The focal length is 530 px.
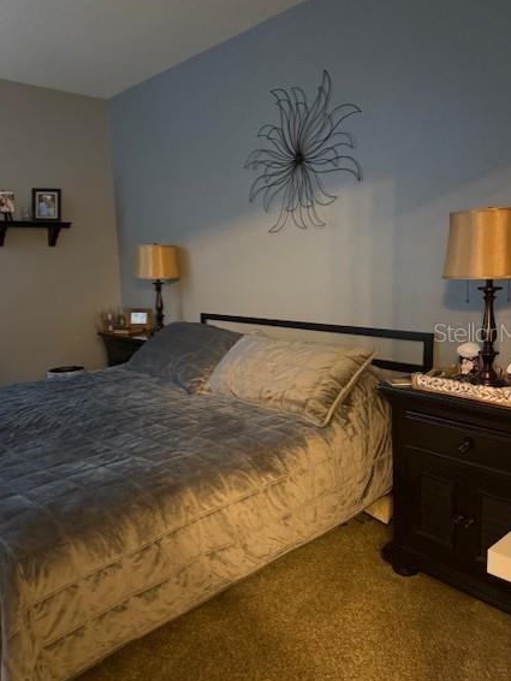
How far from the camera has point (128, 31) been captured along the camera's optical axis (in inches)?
116

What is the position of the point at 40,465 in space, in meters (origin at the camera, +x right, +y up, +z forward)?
(-0.73, -0.42, 1.79)

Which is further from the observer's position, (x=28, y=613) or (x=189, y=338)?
(x=189, y=338)

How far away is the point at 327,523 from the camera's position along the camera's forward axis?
2044 millimetres

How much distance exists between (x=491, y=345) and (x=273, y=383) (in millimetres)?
909

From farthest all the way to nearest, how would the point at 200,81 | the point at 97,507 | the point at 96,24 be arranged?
1. the point at 200,81
2. the point at 96,24
3. the point at 97,507

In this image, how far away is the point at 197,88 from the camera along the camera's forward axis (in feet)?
11.1

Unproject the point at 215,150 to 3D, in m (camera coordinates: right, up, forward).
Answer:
(-0.25, 1.20, 3.33)

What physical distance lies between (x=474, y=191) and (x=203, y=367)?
4.97 ft

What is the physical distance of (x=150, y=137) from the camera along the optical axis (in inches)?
150

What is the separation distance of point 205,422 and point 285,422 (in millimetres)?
329

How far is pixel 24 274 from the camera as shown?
3.89 m

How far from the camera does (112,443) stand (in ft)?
6.48

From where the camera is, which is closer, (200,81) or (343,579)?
(343,579)

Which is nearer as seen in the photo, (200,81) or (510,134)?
(510,134)

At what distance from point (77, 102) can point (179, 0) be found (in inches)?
67.2

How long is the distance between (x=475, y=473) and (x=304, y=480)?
600 millimetres

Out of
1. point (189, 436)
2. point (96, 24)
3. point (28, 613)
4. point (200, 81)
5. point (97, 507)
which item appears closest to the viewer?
point (28, 613)

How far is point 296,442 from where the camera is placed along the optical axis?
1974mm

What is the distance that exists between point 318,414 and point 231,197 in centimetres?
169

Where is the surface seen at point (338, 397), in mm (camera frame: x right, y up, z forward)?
(343, -236, 2184)

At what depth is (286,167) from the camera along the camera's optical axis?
113 inches

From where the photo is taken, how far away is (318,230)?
2.76 meters
